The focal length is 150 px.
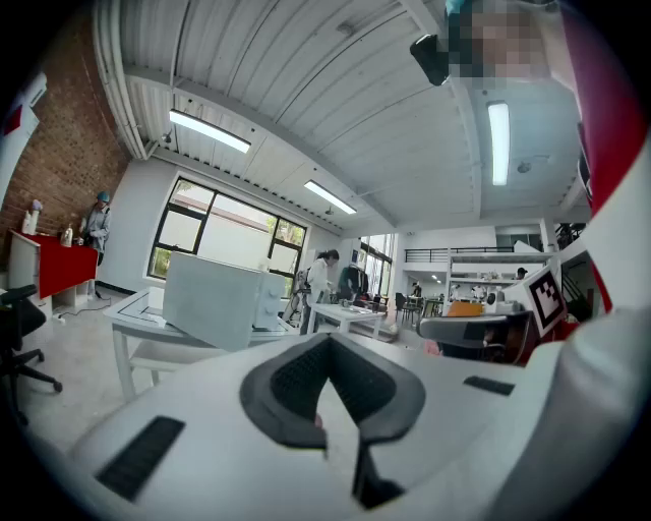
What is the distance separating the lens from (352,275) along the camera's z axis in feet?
15.78

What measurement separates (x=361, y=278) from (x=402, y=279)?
1.58 meters

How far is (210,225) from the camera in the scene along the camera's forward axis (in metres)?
2.76

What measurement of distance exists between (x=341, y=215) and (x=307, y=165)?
185.9 cm

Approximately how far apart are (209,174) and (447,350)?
12.547 feet

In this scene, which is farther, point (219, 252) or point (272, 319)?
point (219, 252)

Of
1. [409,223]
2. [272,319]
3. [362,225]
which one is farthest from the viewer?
[362,225]

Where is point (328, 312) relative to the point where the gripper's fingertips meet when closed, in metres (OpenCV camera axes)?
(0.006, 0.500, 1.436)

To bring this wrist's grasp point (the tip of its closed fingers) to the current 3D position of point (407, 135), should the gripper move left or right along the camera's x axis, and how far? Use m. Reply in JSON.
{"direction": "right", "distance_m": 0.969}

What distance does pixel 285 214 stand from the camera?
3785mm

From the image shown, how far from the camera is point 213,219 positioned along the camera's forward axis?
9.169ft

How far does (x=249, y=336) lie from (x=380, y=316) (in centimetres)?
186.0

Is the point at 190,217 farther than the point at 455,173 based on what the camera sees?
Yes

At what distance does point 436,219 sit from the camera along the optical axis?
294.2cm

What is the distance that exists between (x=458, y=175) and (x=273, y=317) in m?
2.94

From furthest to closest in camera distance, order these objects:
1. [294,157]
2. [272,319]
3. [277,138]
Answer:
1. [294,157]
2. [277,138]
3. [272,319]

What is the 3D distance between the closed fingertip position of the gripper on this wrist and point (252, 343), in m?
0.60

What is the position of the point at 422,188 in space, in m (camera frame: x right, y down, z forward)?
(1.672, -1.242, 2.284)

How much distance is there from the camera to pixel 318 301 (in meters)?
2.01

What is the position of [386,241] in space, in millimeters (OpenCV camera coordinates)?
(2084, -639, 5172)

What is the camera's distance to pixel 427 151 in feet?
5.10

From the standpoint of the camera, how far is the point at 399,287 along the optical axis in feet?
16.77

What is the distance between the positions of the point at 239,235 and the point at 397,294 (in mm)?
4158

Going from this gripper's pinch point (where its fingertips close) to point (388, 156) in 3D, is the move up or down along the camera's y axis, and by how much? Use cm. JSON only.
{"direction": "up", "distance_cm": 150.7}

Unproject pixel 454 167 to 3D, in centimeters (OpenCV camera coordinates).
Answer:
(184.0, -133.8, 163.5)

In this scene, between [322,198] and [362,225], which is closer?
[322,198]

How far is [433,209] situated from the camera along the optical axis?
2.75m
